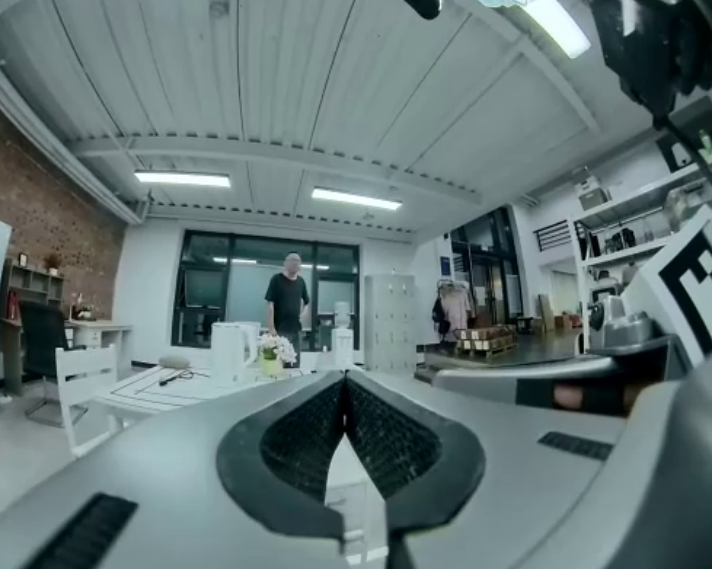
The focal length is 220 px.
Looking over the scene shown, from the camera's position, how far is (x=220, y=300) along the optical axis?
3636mm

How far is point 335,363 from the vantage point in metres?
3.560

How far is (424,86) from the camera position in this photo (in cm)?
137.3

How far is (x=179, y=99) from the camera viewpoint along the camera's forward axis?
1217 mm

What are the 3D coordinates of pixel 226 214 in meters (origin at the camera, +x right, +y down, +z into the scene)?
(-2.359, -1.245, 3.477)

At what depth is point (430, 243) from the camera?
16.755ft

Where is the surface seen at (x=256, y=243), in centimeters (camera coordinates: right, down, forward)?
(-196.4, -79.0, 404.5)

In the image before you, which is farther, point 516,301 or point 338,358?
point 516,301

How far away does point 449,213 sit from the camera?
12.282ft

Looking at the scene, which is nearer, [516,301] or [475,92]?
[475,92]

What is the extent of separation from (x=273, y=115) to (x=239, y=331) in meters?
2.001

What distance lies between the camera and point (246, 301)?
150.40 inches

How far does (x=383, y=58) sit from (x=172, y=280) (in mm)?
4305

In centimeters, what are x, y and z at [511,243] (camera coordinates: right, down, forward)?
(543.4, -130.9, 672.8)

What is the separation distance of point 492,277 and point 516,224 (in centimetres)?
239.0

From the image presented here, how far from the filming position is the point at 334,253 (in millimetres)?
4613

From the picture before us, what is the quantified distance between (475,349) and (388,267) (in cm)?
233.8

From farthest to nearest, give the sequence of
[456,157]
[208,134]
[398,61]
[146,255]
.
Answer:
[146,255], [456,157], [208,134], [398,61]

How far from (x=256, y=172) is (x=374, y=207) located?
6.577ft

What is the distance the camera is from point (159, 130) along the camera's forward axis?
1480mm

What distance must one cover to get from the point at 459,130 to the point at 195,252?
4.638 meters

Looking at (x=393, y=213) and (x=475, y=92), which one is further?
(x=393, y=213)

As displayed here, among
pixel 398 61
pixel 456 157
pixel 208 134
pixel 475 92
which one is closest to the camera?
pixel 398 61
